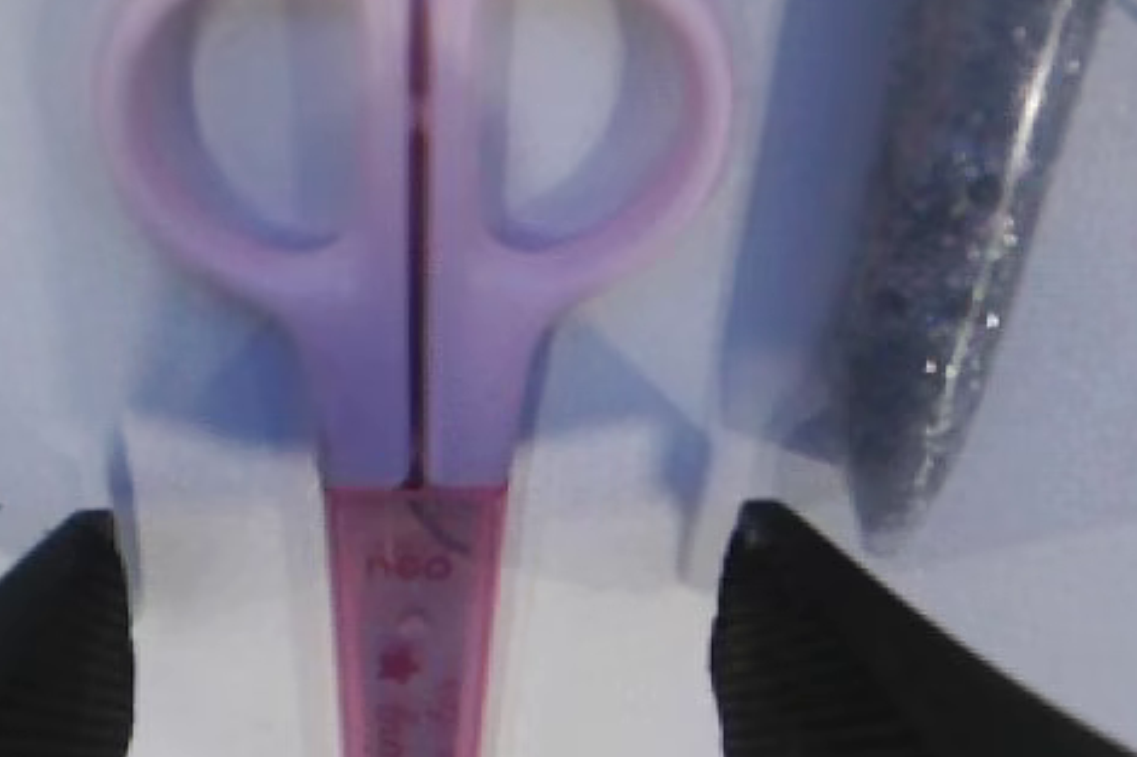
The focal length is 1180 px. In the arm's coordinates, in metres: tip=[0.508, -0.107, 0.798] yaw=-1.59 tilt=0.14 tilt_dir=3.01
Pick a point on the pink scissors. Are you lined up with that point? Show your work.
Pink scissors: pixel (417, 385)
Going straight down, the gripper lands at: (417, 540)
Error right in the image ≈ 0.001 m
Error up in the image ≈ 0.019 m
Image right, in the arm's axes = (cos(yaw), sin(yaw)) = (cos(-1.59), sin(-1.59)) = (-0.019, -1.000)
Image up, in the arm's axes = (-sin(yaw), cos(yaw)) = (1.000, -0.019)
Move = error right * image right + error up * image up = 0.001 * (-0.019, -1.000) + 0.019 * (1.000, -0.019) = (0.019, -0.001) m
New position = tip + move = (0.508, -0.107) + (0.019, -0.001) = (0.527, -0.108) m
Distance to move = sqrt(0.019^2 + (-0.001)^2) = 0.019 m
Lined up (within 0.02 m)? 0.019 < 0.02, so yes
